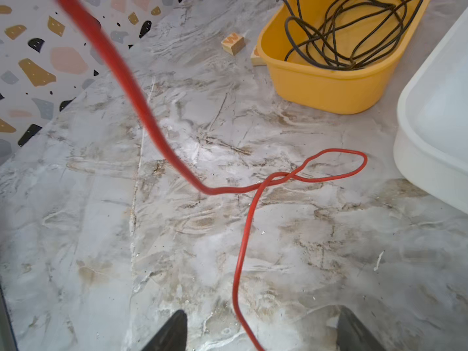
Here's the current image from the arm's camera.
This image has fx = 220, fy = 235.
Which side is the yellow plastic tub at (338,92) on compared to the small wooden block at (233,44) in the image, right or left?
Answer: right
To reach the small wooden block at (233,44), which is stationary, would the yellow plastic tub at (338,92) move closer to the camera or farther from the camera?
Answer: farther
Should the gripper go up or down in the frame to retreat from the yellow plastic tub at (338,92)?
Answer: down
